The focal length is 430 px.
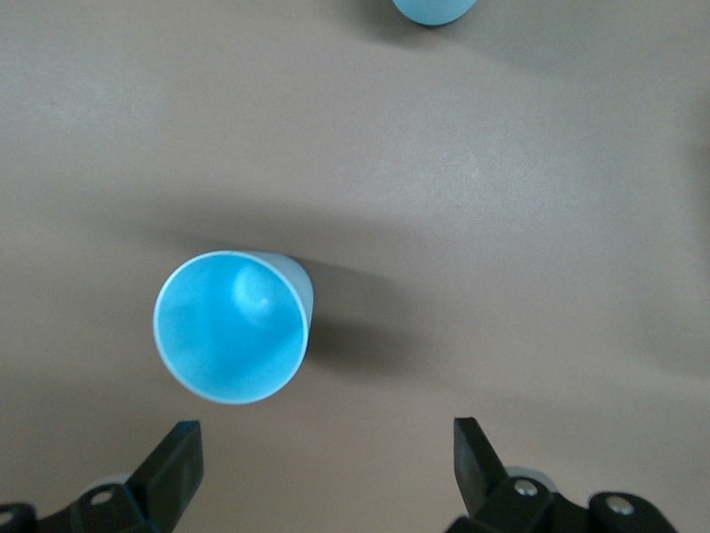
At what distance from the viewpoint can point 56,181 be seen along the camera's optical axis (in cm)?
28.3

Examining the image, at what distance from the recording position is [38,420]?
314mm

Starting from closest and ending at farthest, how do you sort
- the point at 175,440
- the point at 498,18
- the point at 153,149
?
1. the point at 175,440
2. the point at 498,18
3. the point at 153,149

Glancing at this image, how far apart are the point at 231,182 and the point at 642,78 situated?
25.7 centimetres

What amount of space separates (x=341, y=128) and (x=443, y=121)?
63 millimetres

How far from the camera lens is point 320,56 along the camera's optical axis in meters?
0.26

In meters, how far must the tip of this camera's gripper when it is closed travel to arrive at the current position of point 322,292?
0.13

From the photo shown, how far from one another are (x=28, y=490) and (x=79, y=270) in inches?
7.08

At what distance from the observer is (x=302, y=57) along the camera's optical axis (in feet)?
0.85

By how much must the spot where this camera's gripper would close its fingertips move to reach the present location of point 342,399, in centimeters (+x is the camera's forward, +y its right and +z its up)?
(13.3, 0.0, -3.1)

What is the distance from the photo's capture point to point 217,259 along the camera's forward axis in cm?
25.1

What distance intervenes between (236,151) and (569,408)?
27.7 centimetres

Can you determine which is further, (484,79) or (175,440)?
(484,79)

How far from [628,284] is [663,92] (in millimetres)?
116

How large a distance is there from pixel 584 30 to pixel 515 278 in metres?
0.15

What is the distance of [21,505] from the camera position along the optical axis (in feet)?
0.33

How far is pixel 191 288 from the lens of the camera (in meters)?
0.24

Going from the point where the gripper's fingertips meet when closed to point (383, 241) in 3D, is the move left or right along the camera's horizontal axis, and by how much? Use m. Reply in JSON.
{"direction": "right", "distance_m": 0.027}

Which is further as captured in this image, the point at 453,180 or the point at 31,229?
the point at 31,229

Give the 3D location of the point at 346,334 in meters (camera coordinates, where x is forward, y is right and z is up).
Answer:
(0.289, -0.007, -0.045)

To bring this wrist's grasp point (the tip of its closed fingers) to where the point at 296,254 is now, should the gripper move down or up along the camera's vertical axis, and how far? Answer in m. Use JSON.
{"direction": "up", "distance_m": 0.069}

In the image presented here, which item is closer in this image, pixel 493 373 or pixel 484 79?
pixel 484 79

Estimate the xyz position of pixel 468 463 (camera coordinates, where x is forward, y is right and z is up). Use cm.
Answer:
(12.7, 3.3, -5.8)

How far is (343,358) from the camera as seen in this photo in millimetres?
292

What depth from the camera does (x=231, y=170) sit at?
275mm

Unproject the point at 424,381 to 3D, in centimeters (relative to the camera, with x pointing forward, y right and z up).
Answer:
(29.0, 4.5, -7.7)

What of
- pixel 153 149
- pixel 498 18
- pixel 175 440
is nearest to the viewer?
pixel 175 440
